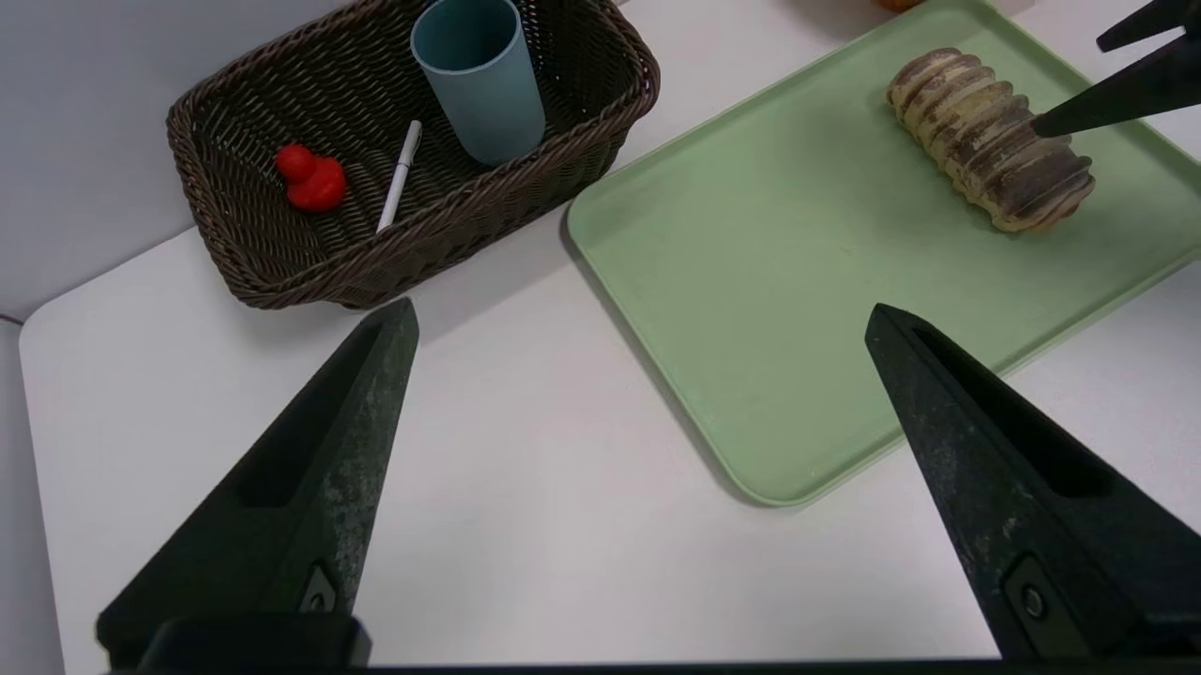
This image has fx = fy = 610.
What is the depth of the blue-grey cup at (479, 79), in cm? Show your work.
True span: about 6.5 cm
Edge pixels: (434, 91), (531, 66)
Span in the image = sqrt((531 - 434)^2 + (91 - 66)^2) = 100 px
Distance from the camera = focal length * true span / span in the image = 610 * 6.5 / 100 = 39.6 cm
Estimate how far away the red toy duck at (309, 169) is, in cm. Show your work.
True span: about 5.0 cm
Edge pixels: (301, 145), (325, 211)
Span in the image = sqrt((325 - 301)^2 + (211 - 145)^2) = 70 px
Distance from the camera = focal length * true span / span in the image = 610 * 5.0 / 70 = 43.6 cm
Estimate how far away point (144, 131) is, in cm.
43.0
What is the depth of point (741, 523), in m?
0.36
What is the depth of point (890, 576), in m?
0.34
